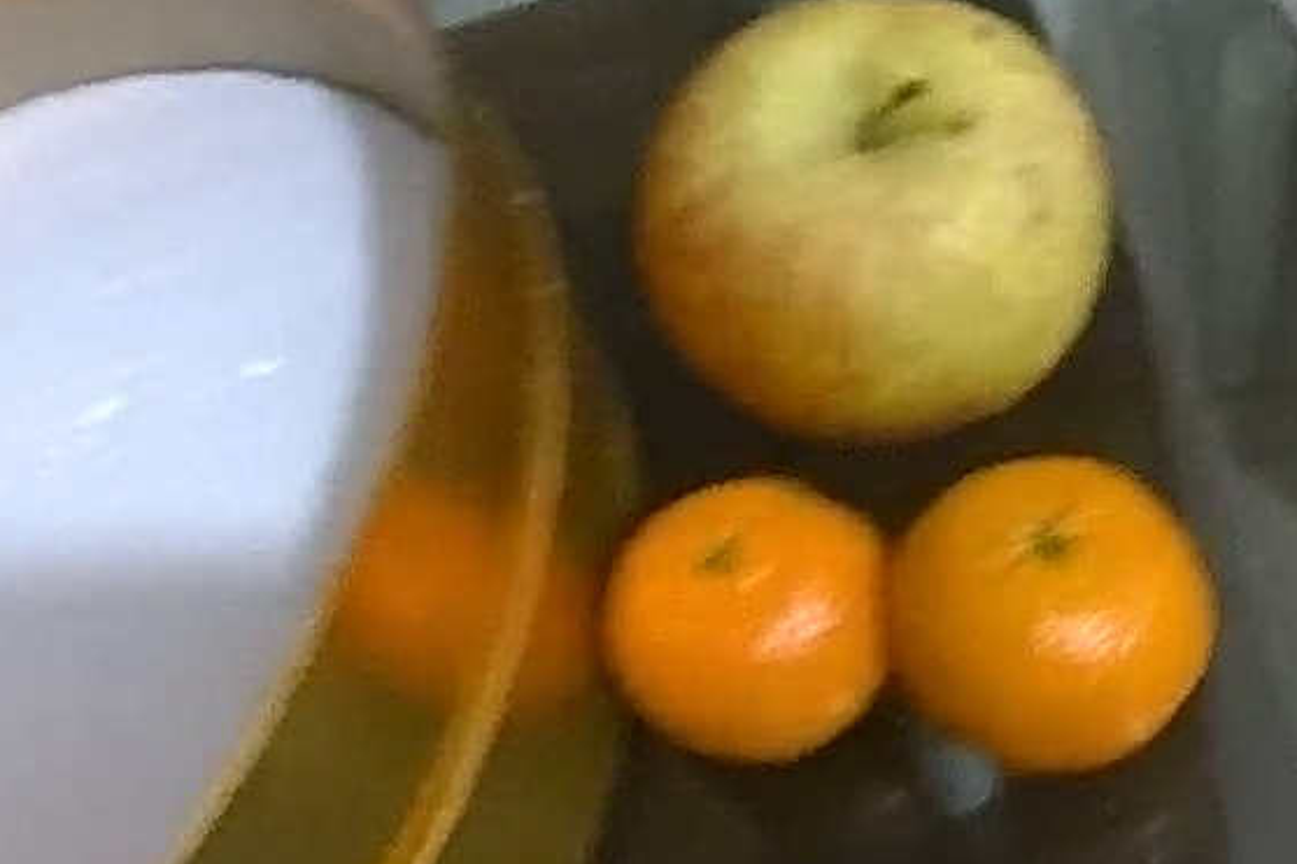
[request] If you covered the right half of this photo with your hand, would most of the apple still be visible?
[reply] no
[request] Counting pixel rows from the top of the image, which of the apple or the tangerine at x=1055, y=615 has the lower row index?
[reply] the apple
